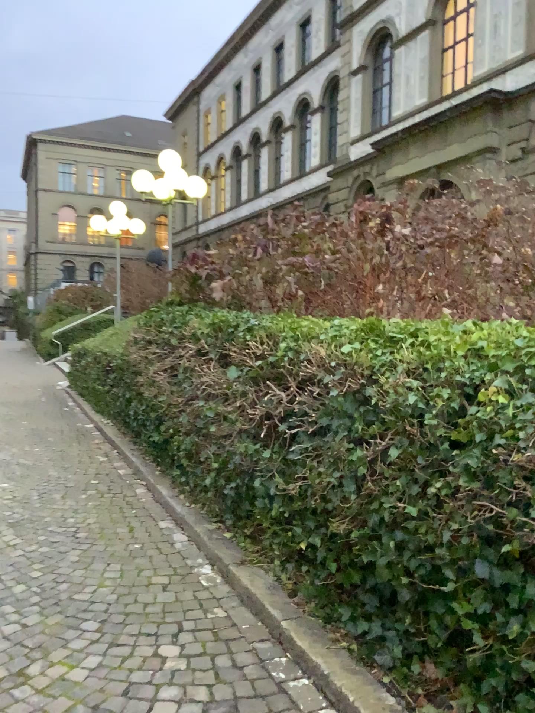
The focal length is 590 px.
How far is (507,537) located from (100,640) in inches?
73.1

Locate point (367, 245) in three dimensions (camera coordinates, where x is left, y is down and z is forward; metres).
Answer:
(-0.80, -0.81, 4.62)

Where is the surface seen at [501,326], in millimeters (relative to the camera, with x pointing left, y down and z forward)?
(-954, -93, 2391)

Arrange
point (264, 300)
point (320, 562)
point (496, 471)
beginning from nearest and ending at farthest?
point (496, 471) < point (320, 562) < point (264, 300)

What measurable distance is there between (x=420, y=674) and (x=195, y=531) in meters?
2.02

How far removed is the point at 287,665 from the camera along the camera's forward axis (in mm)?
2453

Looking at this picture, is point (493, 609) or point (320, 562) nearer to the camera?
point (493, 609)

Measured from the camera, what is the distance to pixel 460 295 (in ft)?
13.6

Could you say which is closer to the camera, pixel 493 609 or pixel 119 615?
pixel 493 609

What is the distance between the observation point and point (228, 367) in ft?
12.6

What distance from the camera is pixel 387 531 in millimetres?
2346

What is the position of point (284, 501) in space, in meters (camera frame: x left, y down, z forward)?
(-0.10, 0.83, 3.20)

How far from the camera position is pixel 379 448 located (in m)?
2.45

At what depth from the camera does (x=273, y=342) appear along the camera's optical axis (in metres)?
3.66

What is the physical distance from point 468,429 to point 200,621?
5.47ft

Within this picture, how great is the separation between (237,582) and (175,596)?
34 cm

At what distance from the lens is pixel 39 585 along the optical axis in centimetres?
322

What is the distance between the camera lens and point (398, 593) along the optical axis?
2.30 meters

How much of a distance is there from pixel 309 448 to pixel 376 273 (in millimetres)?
1923

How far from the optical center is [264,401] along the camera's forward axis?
11.2ft

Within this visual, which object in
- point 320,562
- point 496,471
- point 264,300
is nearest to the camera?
point 496,471

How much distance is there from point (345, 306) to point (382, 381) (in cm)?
190
